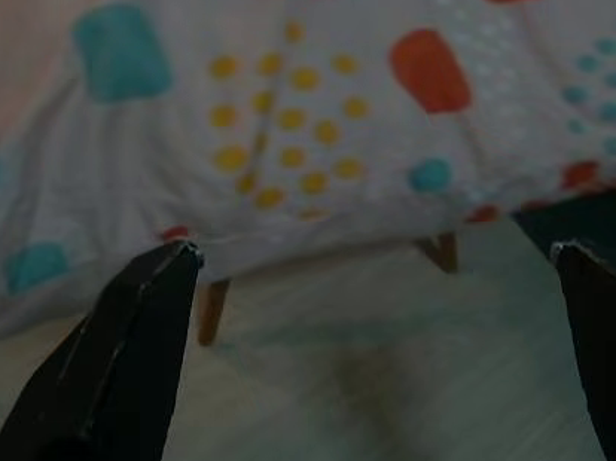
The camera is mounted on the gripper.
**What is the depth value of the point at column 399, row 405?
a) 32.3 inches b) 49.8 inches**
a)

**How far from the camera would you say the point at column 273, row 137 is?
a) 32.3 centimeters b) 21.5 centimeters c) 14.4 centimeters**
a)

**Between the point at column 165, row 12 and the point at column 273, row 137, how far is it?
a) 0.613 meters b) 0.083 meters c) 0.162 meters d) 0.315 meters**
b)

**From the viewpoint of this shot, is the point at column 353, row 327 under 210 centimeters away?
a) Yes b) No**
a)

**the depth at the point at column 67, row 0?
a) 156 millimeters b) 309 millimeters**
b)

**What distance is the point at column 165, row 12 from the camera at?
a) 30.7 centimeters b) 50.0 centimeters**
a)

